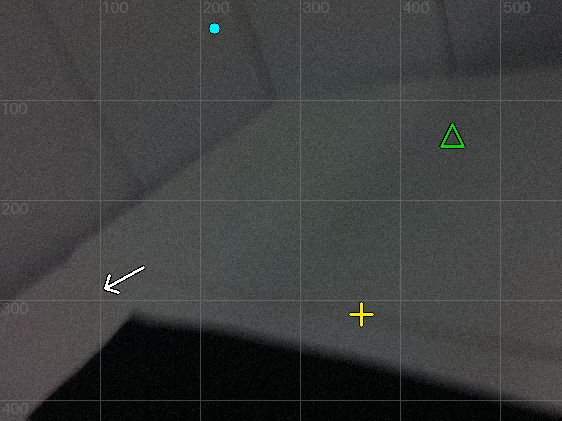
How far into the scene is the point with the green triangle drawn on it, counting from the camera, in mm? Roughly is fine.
Approximately 725 mm

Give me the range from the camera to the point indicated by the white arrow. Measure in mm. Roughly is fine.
Approximately 701 mm

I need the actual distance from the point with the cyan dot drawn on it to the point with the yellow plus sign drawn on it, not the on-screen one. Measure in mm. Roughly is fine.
Approximately 765 mm

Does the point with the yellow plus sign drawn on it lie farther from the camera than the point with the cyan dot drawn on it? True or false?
False

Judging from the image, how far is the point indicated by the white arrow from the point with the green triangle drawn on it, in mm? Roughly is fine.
Approximately 506 mm

